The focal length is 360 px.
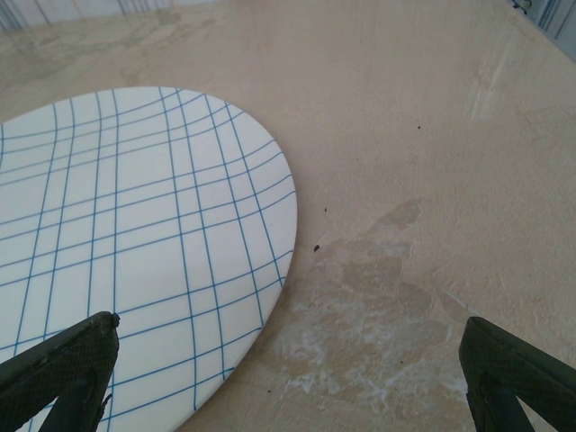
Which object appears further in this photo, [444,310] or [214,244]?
[214,244]

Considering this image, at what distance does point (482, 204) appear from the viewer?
0.19m

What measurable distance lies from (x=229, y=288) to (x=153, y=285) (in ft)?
0.13

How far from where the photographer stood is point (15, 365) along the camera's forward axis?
65 mm

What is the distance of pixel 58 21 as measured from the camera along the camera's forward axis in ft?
1.28

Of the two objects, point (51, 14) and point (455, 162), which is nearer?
point (455, 162)

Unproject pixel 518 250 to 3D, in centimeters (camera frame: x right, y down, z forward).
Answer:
(11.3, 1.8, 17.1)

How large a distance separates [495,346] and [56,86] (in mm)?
364

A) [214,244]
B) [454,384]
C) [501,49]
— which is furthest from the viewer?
[501,49]

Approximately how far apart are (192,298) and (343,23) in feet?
0.95

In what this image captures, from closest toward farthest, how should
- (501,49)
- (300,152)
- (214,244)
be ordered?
1. (214,244)
2. (300,152)
3. (501,49)

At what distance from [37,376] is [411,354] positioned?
0.429 feet

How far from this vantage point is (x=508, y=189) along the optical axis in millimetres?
194

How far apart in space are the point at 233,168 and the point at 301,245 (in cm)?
6.7

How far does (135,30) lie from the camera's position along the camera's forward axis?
361 millimetres

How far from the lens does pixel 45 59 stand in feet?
1.11

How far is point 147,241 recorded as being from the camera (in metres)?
0.19

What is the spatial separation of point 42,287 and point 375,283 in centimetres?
16.6

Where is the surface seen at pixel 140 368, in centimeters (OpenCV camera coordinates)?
(-6.1, 6.5, 14.8)

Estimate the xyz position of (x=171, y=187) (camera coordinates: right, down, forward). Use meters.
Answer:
(-0.068, -0.016, 0.212)

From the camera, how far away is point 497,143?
216 millimetres

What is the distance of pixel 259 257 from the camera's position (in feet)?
0.57

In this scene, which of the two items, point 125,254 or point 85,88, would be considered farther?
point 85,88
